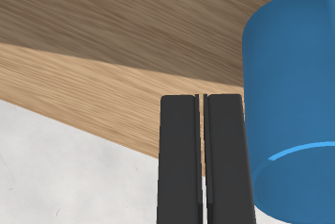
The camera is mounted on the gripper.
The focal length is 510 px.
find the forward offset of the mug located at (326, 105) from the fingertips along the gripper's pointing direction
7.1cm or so.
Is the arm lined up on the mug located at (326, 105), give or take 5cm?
no
